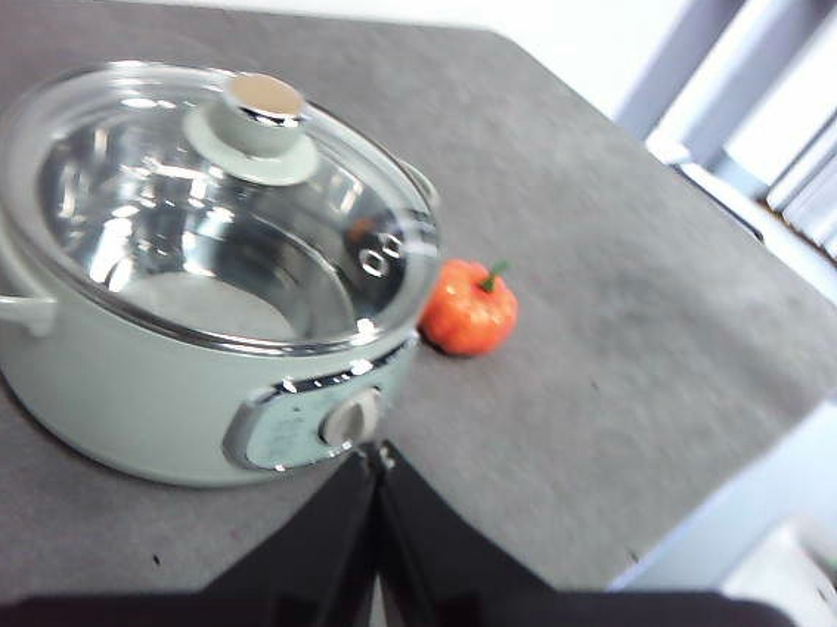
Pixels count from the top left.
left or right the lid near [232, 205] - left
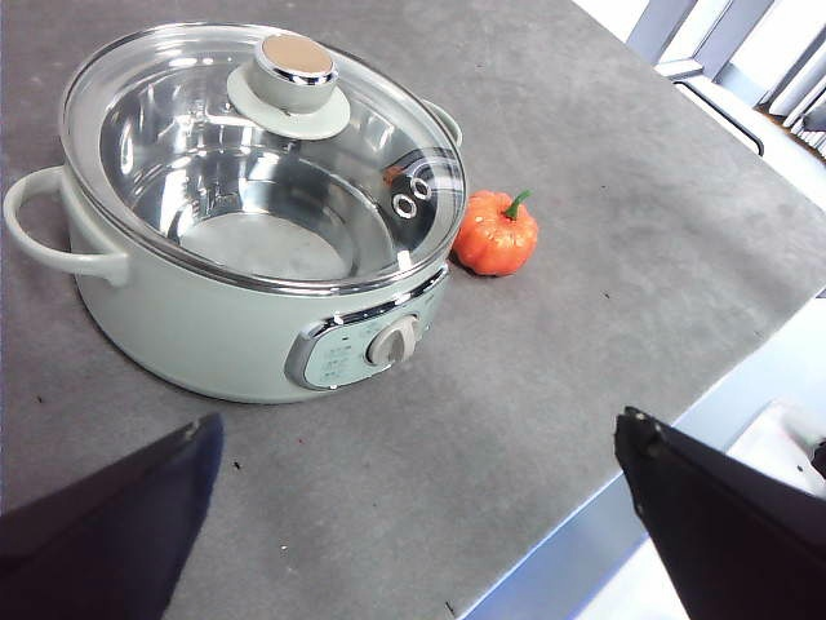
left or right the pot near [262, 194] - left
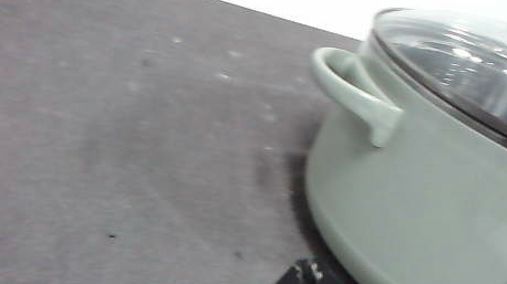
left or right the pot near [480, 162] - right
